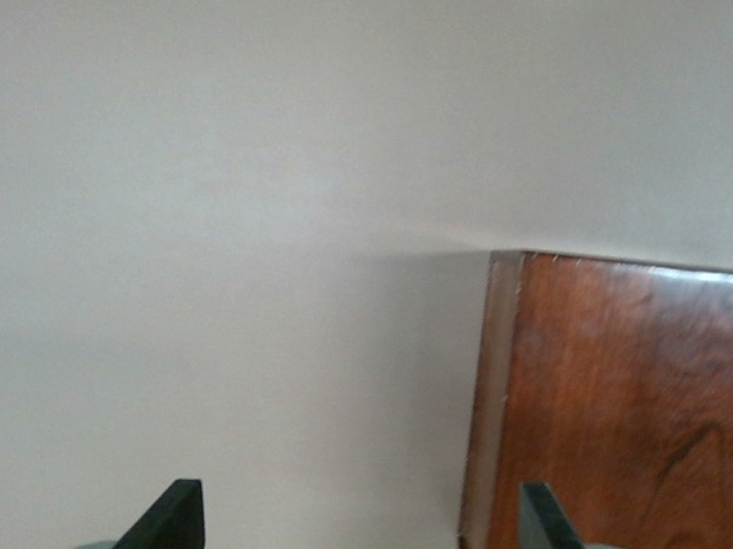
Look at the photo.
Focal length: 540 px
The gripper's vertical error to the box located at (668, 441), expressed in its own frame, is 0.061 m down.
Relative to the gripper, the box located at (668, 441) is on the right.
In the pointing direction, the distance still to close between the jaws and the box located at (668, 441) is 0.236 m.
